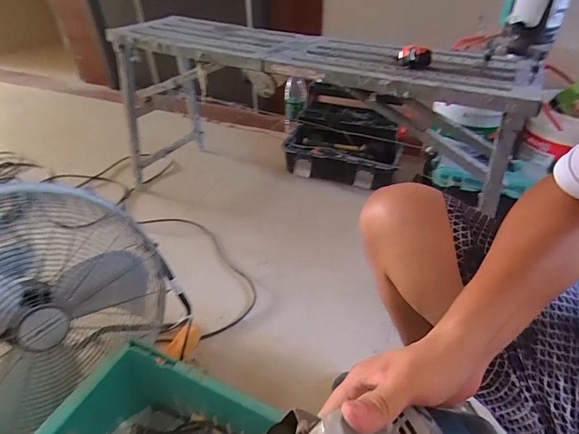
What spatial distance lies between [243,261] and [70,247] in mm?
529

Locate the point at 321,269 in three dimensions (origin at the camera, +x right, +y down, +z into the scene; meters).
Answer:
(0.100, 0.164, 1.082)

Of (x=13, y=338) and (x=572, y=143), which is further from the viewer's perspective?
(x=572, y=143)

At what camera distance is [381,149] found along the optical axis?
1391 mm

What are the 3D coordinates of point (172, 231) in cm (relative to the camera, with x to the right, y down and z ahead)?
(-39.6, 4.9, 117.9)

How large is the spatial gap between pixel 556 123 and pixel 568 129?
5.1 cm

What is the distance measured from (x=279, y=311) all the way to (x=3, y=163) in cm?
136.5

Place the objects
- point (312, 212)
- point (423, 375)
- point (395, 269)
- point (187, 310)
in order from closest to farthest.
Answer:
point (423, 375)
point (395, 269)
point (187, 310)
point (312, 212)

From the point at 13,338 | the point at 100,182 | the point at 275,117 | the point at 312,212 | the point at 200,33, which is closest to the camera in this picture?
the point at 13,338

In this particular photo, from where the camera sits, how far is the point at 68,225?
0.612 m

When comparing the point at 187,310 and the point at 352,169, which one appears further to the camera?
the point at 352,169

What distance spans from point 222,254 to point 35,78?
79.98 inches

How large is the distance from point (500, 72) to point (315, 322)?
0.739 m

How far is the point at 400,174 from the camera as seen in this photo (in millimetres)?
1316

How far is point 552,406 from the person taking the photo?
38.1cm

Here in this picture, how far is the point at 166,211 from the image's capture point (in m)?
1.247

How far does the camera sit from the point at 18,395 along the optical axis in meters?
0.602

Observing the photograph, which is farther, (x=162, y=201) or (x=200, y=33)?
(x=162, y=201)

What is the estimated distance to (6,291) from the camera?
568mm

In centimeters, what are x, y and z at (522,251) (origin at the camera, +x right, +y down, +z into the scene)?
(22.6, 3.4, 33.5)

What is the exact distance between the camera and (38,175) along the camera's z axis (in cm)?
147.3

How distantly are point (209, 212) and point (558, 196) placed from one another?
103.3 centimetres

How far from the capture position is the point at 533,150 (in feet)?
3.773
